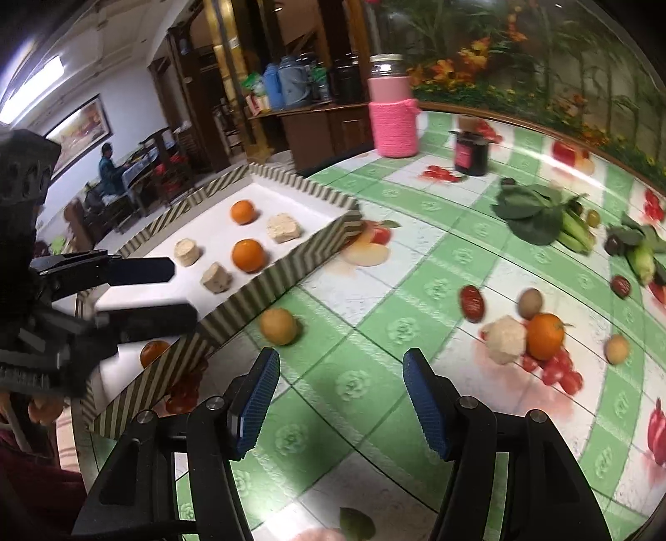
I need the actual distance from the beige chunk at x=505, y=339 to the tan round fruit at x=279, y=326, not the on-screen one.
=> approx. 5.9 inches
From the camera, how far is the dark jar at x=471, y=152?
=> approx. 11.7 inches
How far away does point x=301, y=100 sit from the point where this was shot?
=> approx. 47.8 inches
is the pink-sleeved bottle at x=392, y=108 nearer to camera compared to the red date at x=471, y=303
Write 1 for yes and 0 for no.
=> 0
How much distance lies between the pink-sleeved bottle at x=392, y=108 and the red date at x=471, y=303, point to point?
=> approx. 13.0 inches
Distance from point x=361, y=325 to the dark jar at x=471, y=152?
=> approx. 11.9 inches
